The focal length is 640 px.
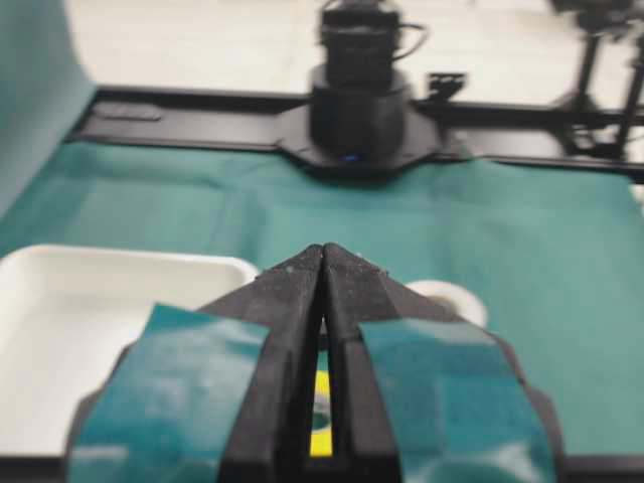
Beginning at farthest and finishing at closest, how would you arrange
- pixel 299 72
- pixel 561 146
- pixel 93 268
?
pixel 299 72 → pixel 561 146 → pixel 93 268

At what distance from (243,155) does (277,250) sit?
218 mm

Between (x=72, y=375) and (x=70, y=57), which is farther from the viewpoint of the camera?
(x=70, y=57)

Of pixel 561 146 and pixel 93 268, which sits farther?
pixel 561 146

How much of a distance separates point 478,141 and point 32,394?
0.615 m

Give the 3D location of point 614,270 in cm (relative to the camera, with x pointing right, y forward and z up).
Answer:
(29.1, 61.3, -3.1)

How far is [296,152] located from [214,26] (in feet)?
9.580

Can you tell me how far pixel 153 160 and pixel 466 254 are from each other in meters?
0.392

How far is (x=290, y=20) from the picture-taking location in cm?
356.5

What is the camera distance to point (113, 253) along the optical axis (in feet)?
1.906

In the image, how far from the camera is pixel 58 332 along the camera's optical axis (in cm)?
53.7

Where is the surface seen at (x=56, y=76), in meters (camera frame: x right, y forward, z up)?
(-0.342, 0.858, 0.216)

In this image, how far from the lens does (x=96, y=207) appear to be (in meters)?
0.694

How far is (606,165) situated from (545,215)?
150 mm

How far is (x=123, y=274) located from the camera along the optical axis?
577mm

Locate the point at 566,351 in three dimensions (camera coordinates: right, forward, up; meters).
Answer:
(0.207, 0.520, -0.093)

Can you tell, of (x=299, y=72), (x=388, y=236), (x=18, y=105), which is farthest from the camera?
(x=299, y=72)

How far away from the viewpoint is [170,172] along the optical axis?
0.757m

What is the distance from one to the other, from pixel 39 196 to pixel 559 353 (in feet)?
1.833

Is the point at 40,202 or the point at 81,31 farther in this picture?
the point at 81,31

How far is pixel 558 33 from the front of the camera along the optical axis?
335.7 cm

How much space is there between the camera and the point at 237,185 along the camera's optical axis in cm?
73.4

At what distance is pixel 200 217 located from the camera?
674 millimetres
